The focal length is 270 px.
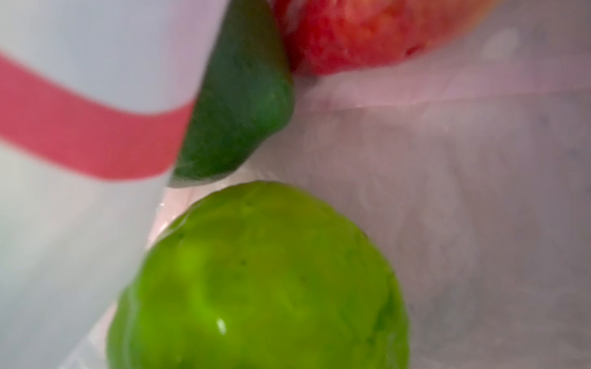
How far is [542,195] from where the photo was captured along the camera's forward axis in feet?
0.30

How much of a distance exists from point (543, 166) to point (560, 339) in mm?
51

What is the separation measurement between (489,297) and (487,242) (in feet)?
0.06

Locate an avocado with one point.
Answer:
(241, 93)

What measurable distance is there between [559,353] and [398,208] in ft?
0.21

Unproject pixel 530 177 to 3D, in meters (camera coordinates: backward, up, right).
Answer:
(-0.093, 0.002, 0.071)

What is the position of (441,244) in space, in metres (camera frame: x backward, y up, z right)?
(-0.100, -0.020, 0.049)

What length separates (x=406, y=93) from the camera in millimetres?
100

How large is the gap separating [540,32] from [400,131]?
43mm

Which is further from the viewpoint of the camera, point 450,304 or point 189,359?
point 450,304

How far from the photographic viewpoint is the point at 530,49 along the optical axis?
0.301 ft

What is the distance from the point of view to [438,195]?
0.10 meters

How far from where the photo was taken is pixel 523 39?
92 millimetres

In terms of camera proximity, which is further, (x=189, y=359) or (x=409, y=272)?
(x=409, y=272)

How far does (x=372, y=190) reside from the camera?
105 mm

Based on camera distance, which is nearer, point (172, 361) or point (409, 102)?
point (172, 361)

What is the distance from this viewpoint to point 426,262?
102 mm

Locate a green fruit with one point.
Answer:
(259, 314)

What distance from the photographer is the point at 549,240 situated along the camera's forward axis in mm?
93
